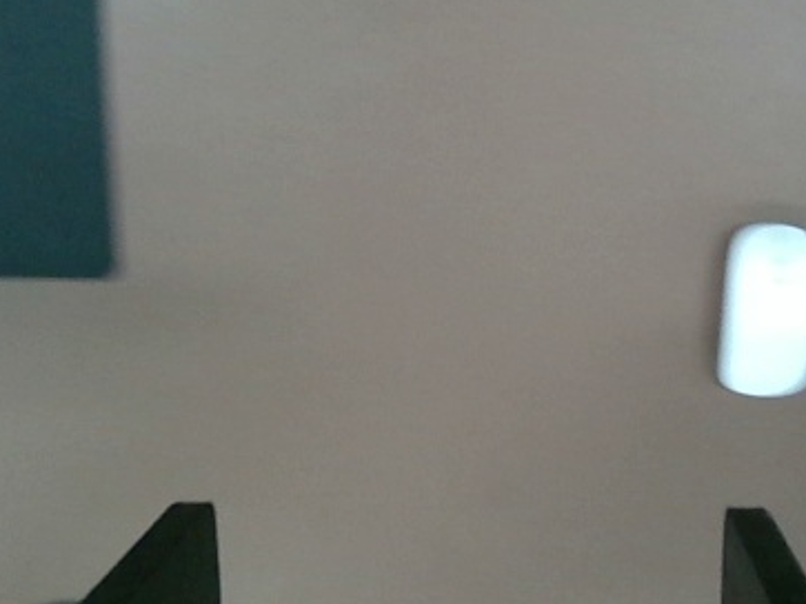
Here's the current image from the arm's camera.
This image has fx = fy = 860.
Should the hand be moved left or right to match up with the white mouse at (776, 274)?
Right

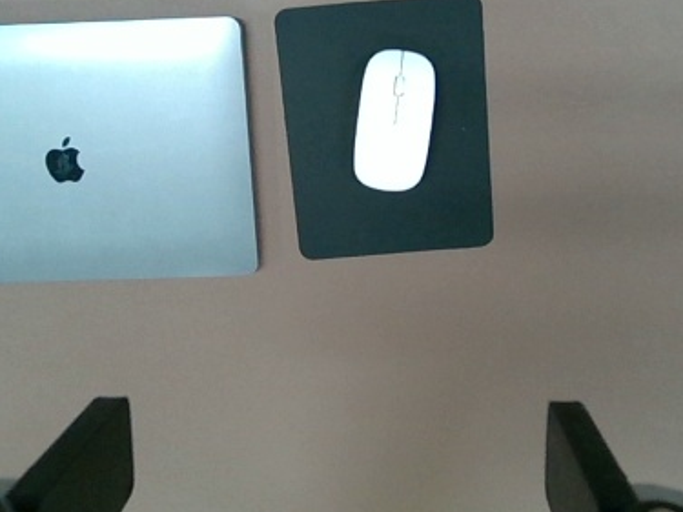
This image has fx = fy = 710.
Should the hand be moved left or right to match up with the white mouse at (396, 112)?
Right

